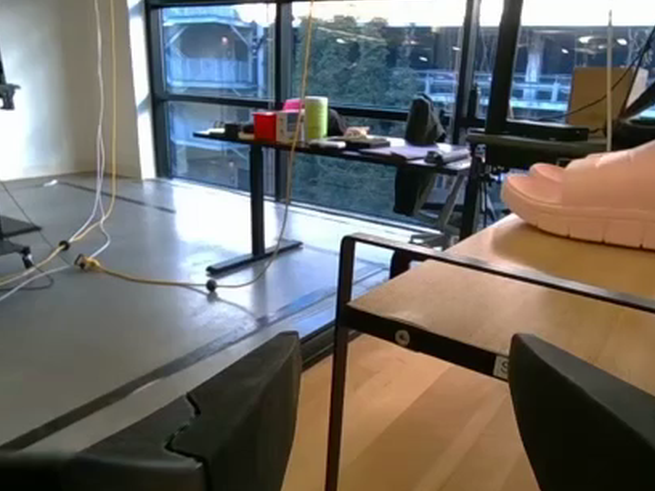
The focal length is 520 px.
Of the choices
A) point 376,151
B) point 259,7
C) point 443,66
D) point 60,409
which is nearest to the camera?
point 60,409

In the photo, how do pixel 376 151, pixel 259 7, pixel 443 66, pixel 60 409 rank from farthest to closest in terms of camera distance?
pixel 259 7
pixel 443 66
pixel 376 151
pixel 60 409

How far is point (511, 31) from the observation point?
1067 mm

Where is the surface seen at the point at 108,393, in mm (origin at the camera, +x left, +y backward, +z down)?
(781, -1885, 533)

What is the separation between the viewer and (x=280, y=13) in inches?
158.54

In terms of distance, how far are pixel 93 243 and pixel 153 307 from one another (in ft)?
3.636

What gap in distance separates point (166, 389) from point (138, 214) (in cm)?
243.9

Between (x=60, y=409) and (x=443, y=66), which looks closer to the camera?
(x=60, y=409)

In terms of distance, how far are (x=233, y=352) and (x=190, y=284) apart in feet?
2.536

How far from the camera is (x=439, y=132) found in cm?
283.3

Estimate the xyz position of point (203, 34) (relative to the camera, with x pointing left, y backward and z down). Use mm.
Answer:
(1068, -4633, -1823)

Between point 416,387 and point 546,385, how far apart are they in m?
0.363

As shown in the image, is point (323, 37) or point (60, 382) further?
point (323, 37)

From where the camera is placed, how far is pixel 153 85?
5.045 metres

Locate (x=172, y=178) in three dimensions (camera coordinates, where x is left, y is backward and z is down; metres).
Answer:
(1.508, -5.224, -0.647)

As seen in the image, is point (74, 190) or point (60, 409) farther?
point (74, 190)

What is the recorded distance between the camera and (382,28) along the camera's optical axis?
3.571 metres

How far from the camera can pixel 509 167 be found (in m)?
1.155

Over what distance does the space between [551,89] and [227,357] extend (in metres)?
2.366

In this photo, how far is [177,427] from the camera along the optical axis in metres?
0.065

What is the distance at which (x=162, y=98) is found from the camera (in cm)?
500.9

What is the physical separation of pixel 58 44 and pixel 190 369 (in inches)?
156.19

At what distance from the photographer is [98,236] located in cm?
352.4
